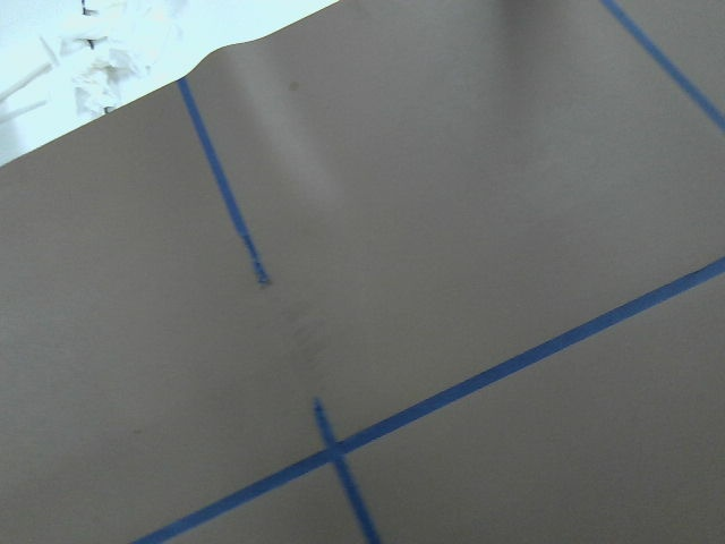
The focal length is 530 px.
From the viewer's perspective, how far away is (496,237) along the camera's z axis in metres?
0.425

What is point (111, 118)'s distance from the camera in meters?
0.540

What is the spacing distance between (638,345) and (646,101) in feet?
0.686

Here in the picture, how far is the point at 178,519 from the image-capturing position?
39.7cm

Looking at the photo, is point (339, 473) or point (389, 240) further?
point (389, 240)

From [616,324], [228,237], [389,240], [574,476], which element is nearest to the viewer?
[574,476]

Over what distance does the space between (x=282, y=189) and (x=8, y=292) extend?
277 millimetres

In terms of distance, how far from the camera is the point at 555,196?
0.427 meters

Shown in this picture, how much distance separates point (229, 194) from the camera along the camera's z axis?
48.5 centimetres

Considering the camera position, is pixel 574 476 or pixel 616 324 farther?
pixel 616 324

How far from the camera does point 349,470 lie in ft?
1.269

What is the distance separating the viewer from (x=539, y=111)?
45.5 cm

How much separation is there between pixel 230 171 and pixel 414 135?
173mm

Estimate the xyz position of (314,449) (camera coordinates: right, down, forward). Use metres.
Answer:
(-0.037, 0.131, 0.396)

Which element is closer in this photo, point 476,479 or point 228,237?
point 476,479

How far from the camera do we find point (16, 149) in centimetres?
69.1

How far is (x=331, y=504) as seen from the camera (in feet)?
1.252

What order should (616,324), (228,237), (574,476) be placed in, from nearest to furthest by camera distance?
(574,476) < (616,324) < (228,237)

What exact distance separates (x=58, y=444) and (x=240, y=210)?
0.248 meters

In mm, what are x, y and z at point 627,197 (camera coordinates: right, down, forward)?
(209, -61, 416)

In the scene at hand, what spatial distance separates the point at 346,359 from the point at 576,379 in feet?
0.560

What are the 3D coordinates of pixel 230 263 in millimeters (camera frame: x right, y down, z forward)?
(-116, -10, 461)

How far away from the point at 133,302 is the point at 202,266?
0.069 meters
